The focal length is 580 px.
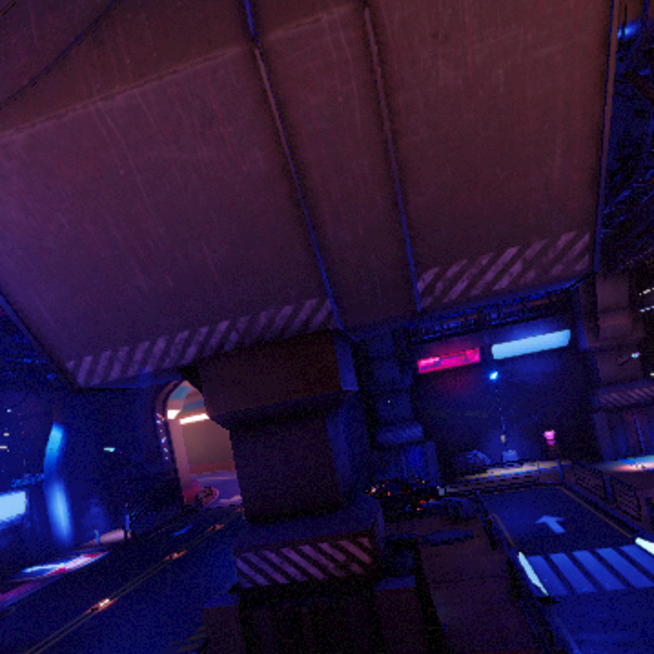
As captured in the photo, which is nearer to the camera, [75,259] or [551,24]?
[551,24]

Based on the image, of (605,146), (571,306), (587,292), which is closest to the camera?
(605,146)

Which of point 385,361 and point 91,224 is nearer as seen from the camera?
point 91,224

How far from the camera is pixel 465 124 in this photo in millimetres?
8915

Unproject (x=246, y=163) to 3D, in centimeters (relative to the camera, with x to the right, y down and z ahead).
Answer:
(-126, -237, 905)

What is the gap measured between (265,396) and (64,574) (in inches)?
968

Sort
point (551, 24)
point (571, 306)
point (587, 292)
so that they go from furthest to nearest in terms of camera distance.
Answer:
1. point (571, 306)
2. point (587, 292)
3. point (551, 24)

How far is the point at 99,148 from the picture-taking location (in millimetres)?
8778

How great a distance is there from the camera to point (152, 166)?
8.99 m

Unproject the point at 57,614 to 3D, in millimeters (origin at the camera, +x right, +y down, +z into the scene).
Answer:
(-10897, 11599, 21036)

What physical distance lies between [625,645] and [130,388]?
12572 mm

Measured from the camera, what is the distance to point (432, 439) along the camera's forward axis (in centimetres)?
3603

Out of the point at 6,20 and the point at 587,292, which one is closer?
the point at 6,20

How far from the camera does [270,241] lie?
32.3ft

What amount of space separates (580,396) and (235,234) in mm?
33993

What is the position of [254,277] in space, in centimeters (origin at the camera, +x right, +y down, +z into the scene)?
(-132, -79, 1026)

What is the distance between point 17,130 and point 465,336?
3313cm

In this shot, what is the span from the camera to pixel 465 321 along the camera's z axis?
127 feet

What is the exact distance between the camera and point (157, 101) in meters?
8.44

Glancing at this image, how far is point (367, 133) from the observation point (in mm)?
8902

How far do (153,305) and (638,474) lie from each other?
88.3 feet

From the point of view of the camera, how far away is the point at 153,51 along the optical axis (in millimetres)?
8324

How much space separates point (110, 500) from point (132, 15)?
3883 cm
